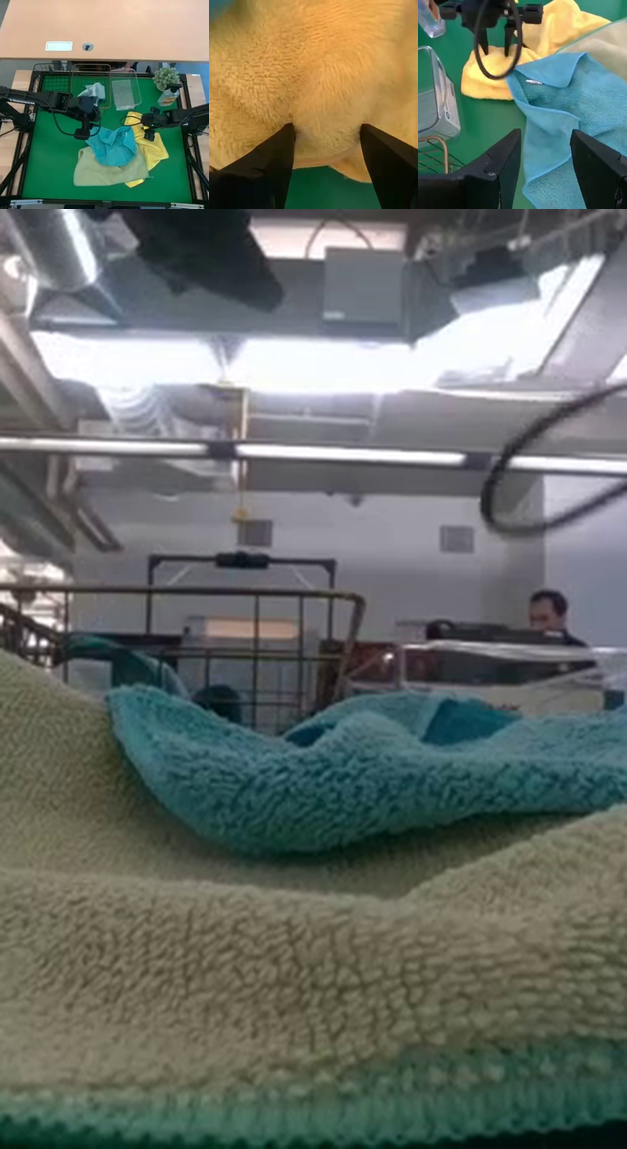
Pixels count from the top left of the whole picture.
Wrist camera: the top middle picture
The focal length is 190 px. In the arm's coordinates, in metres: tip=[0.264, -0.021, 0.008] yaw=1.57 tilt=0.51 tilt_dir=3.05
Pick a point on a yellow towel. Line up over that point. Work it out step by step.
Yellow towel: at (316, 69)
Going straight down, the gripper lands at: (327, 136)
Offset right in the picture ≈ -0.007 m
Offset up in the picture ≈ 0.039 m
Picture right, in the arm's axes = (cos(yaw), sin(yaw)) = (cos(1.57), sin(1.57)) = (0.001, 1.000)
Picture up, in the arm's axes = (-sin(yaw), cos(yaw)) = (-1.000, 0.001)
Move = offset right × picture right + offset up × picture up = -0.007 × (0.001, 1.000) + 0.039 × (-1.000, 0.001) = (-0.039, -0.007) m
Goal = tip + move = (0.264, -0.021) + (-0.039, -0.007) = (0.225, -0.028) m
Length of the move = √((-0.039)² + (-0.007)²) = 0.040 m
Already lined up (within 0.02 m)? 0.040 ≥ 0.02, so no
